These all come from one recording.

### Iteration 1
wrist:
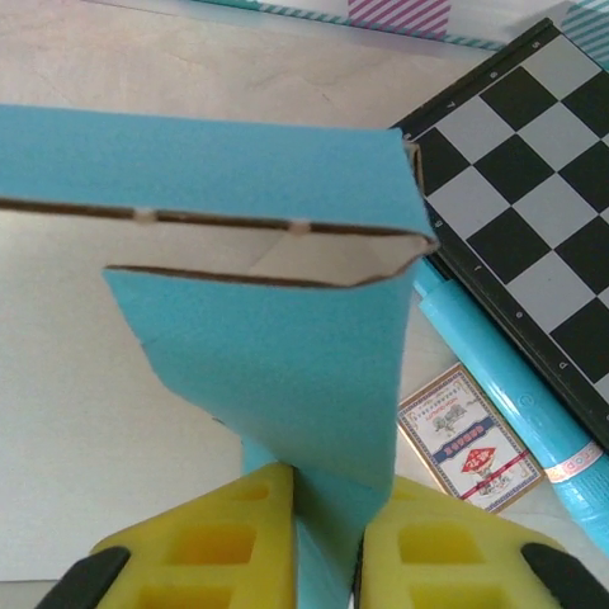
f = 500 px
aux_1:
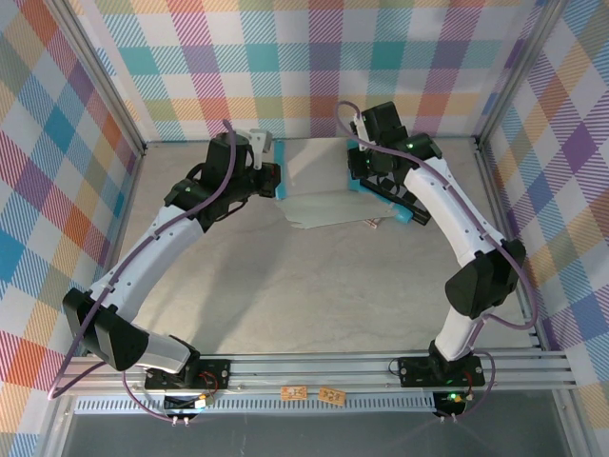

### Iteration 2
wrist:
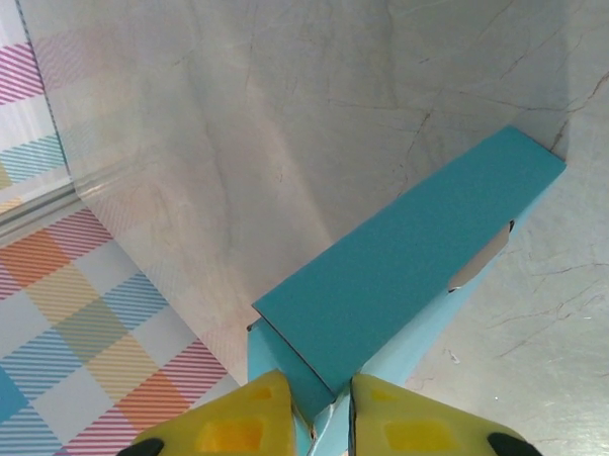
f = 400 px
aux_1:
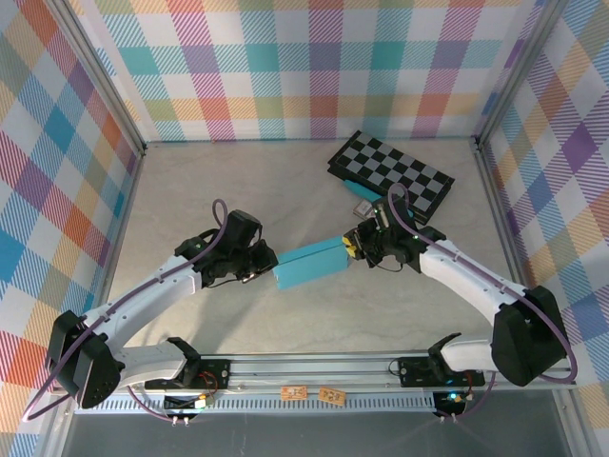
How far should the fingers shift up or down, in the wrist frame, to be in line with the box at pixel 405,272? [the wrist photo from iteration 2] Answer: That's 2.1 cm up, gripper frame.
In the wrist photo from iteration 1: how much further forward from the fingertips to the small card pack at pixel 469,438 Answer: Still 18.4 cm.
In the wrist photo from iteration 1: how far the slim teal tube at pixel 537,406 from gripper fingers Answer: 25.7 cm.
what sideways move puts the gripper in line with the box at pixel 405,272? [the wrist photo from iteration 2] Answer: Looks like 2.0 cm right.
